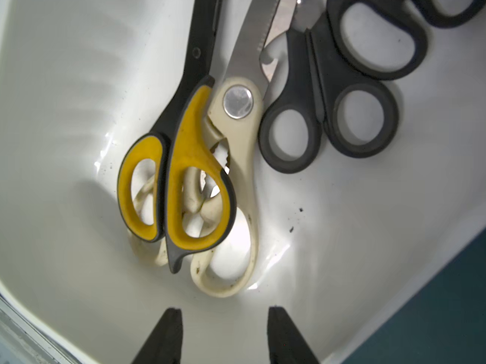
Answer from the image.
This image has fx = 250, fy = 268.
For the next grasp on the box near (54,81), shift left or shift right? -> Left.
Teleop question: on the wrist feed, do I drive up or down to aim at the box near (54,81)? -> Up.
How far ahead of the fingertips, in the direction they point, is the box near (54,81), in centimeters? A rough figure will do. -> 6 cm.
